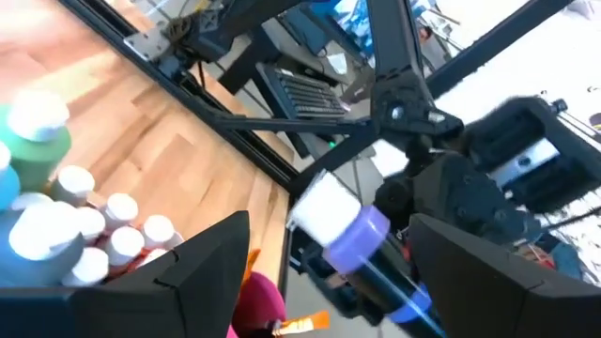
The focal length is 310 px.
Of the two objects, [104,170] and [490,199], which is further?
[104,170]

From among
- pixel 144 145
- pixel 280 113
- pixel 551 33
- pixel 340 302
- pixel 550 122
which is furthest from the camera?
pixel 551 33

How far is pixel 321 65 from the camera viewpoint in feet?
3.600

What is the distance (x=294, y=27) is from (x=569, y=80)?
4063 millimetres

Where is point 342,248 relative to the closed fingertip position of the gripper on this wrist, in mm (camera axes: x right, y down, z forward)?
(8, 16, 28)

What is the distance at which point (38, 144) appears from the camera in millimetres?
207

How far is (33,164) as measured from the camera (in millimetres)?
206

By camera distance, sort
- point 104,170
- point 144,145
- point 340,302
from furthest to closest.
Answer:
point 144,145 > point 104,170 > point 340,302

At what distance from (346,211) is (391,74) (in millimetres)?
200

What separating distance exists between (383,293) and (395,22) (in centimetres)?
27.3

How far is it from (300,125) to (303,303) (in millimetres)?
341

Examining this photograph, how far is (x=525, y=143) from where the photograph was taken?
0.543 feet

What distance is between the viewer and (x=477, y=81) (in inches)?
148.79

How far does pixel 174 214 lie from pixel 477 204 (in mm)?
396

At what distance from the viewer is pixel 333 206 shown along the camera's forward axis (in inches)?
5.49

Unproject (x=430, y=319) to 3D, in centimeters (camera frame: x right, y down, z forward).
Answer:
(5.7, 6.6, 13.5)

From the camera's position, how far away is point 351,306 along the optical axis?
235 mm

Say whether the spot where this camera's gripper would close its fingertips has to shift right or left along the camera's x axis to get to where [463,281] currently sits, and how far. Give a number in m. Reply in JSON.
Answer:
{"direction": "right", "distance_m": 0.031}

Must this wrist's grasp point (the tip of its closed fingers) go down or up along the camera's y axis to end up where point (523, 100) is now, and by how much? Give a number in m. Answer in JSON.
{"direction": "up", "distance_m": 0.057}

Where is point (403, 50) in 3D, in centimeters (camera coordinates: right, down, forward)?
(9.8, -11.9, 29.6)

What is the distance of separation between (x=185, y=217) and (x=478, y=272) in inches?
17.31

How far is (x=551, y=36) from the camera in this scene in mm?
3500

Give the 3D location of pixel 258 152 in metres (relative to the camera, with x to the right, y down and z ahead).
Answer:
(-0.100, -0.043, 0.687)

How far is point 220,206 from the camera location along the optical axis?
0.520 m

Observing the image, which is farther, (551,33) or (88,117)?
(551,33)

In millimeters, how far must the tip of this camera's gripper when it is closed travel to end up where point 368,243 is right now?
36

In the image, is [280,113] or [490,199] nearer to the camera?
[490,199]
